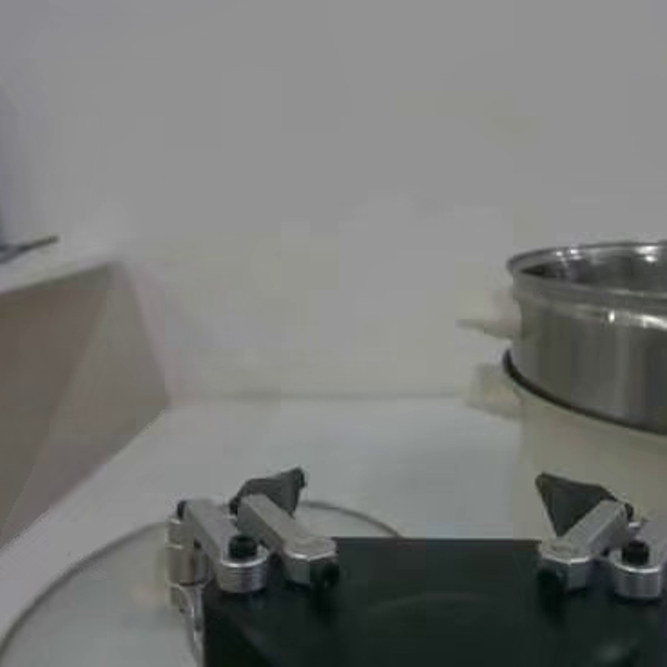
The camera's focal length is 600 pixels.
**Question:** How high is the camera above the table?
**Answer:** 30.5 cm

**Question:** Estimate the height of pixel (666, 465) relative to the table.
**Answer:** 13.6 cm

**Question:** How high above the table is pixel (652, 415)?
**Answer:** 16.3 cm

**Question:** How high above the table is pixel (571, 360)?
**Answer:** 18.1 cm

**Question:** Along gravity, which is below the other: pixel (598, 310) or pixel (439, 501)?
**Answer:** pixel (439, 501)

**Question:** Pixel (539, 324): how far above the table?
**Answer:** 19.6 cm

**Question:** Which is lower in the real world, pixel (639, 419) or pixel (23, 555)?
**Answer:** pixel (23, 555)

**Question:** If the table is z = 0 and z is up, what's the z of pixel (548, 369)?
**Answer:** 16.9 cm

